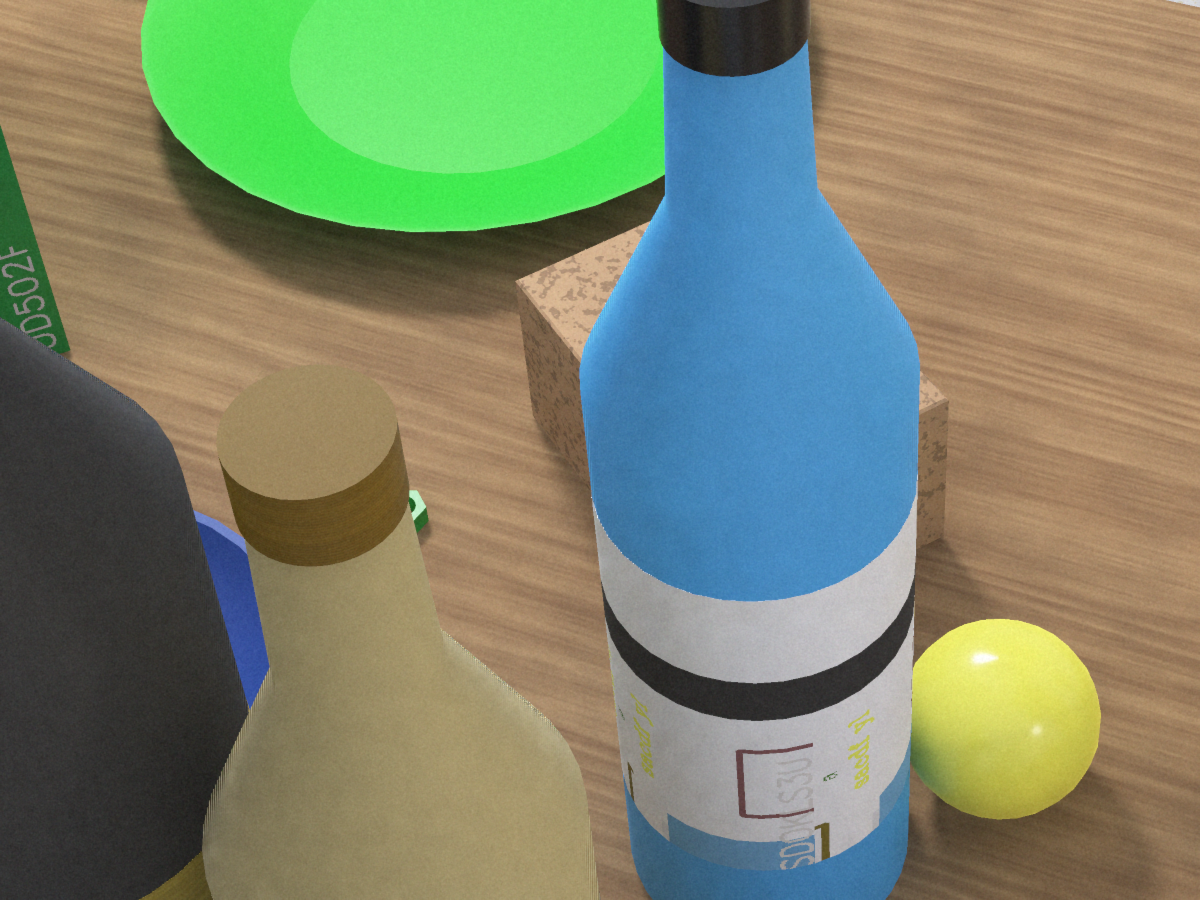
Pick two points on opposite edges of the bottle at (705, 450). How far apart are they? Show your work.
Actual size ≈ 7.4 cm
Endpoints: (587, 450), (917, 450)
Size in pixels = 917 - 587 = 330 px
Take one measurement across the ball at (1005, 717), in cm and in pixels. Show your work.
Actual size ≈ 5.2 cm
Endpoints: (1003, 818), (1008, 620)
Size in pixels = sqrt((1008 - 1003)^2 + (818 - 620)^2) = 198 px
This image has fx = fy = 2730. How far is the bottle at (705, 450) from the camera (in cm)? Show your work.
Distance = focal length * actual size / size in pixels = 2730 * 7.4 / 330 = 61.2 cm
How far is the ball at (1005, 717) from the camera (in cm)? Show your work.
Distance = focal length * actual size / size in pixels = 2730 * 5.2 / 198 = 71.7 cm
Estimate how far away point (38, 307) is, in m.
0.872
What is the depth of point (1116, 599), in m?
0.794
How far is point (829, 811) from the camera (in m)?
0.680
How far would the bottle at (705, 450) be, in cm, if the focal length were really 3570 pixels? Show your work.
Distance = focal length * actual size / size in pixels = 3570 * 7.4 / 330 = 80.1 cm
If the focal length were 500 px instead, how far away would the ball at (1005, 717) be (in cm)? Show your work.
Distance = focal length * actual size / size in pixels = 500 * 5.2 / 198 = 13.1 cm
